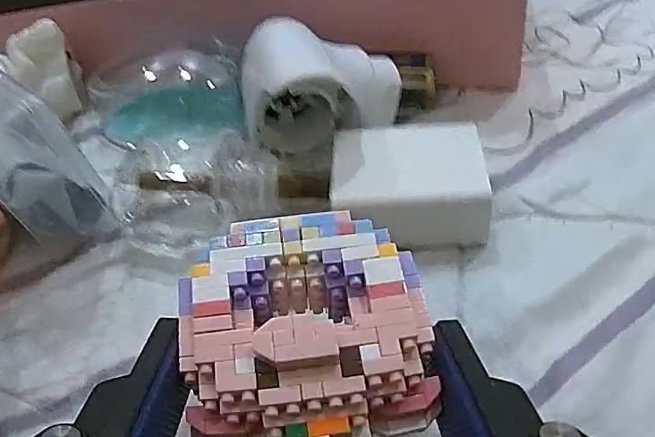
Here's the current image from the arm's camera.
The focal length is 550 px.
Pulling a string tight with the brick-built toy as the anchor and the white charger block at <422, 181> as the far end, which way does it stretch in the image, right or left?
right

Does reaching the white charger block at <422, 181> with the camera take a longer move than reaching the brick-built toy?
yes

Moving straight from the camera at a steady speed, which of the brick-built toy or the white charger block at <422, 181> would be reached later?
the white charger block

